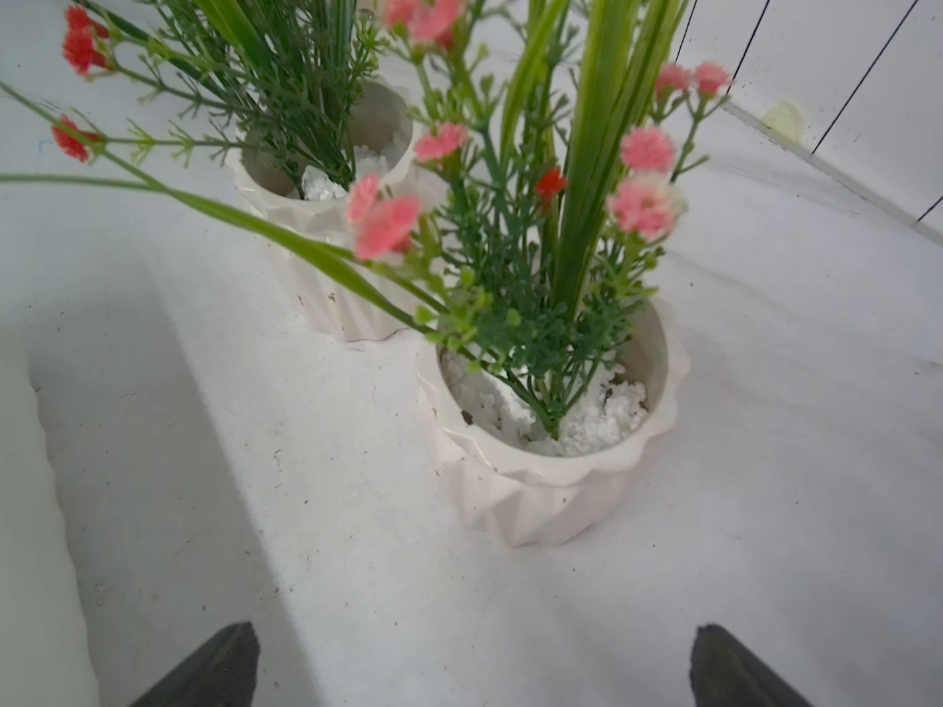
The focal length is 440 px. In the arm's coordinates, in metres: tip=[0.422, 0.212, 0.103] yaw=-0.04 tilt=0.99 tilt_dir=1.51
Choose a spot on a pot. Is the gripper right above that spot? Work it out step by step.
Pot: pixel (525, 496)
Spot straight below the gripper: (466, 657)
Gap right in the image ≈ 0.016 m
Gap up in the image ≈ 0.039 m
Image right, in the arm's axes = (cos(yaw), sin(yaw)) = (cos(-0.04), sin(-0.04)) = (0.999, -0.040)
Image up, in the arm's axes = (-sin(yaw), cos(yaw)) = (0.040, 0.999)
Move = gap right × image right + gap up × image up = 0.016 × (0.999, -0.040) + 0.039 × (0.040, 0.999) = (0.018, 0.038) m
New position = tip + move = (0.422, 0.212) + (0.018, 0.038) = (0.440, 0.250) m
Distance to move = √(0.018² + 0.038²) = 0.042 m
Lined up (within 0.02 m)? 0.042 ≥ 0.02, so no
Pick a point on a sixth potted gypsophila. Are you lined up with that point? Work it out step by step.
Sixth potted gypsophila: pixel (552, 367)
Spot straight below the gripper: (466, 657)
Gap right in the image ≈ 0.022 m
Gap up in the image ≈ 0.067 m
Image right, in the arm's axes = (cos(yaw), sin(yaw)) = (cos(-0.04), sin(-0.04)) = (0.999, -0.040)
Image up, in the arm's axes = (-sin(yaw), cos(yaw)) = (0.040, 0.999)
Move = gap right × image right + gap up × image up = 0.022 × (0.999, -0.040) + 0.067 × (0.040, 0.999) = (0.025, 0.066) m
New position = tip + move = (0.422, 0.212) + (0.025, 0.066) = (0.447, 0.278) m
Distance to move = √(0.025² + 0.066²) = 0.071 m
Lined up (within 0.02 m)? 0.071 ≥ 0.02, so no
